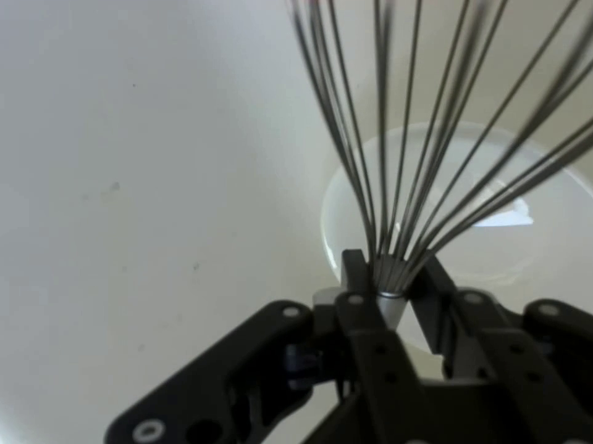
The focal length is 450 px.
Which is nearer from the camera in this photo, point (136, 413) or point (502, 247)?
point (136, 413)

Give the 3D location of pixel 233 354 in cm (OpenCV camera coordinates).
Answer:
(-1.4, 3.0, 10.2)

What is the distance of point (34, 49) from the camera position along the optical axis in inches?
6.85

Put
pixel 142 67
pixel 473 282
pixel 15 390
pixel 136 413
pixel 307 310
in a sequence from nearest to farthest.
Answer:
1. pixel 136 413
2. pixel 307 310
3. pixel 15 390
4. pixel 142 67
5. pixel 473 282

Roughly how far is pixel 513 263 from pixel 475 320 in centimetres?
13.1

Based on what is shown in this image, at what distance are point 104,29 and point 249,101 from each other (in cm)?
7.3

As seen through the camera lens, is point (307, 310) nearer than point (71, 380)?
Yes

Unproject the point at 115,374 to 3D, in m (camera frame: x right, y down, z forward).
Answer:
(-0.081, 0.068, 0.205)

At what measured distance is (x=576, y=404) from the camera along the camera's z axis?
0.252 ft

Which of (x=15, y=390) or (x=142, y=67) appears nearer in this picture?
(x=15, y=390)

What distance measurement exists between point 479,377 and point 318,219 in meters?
0.171

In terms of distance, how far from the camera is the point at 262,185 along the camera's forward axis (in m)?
0.250

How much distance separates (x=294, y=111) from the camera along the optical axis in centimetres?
23.8

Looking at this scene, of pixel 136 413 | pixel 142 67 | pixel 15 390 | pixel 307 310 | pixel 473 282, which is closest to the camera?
pixel 136 413

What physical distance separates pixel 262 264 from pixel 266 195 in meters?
0.039

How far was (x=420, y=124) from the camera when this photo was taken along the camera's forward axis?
0.680ft

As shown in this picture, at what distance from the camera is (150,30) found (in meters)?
0.205

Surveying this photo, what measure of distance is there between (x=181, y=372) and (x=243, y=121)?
0.165 m

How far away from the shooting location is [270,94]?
0.234 meters

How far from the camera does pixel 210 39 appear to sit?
0.221 meters

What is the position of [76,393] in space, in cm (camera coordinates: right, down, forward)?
(-9.3, 7.3, 19.4)

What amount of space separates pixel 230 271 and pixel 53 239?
88mm

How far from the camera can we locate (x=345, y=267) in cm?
15.5
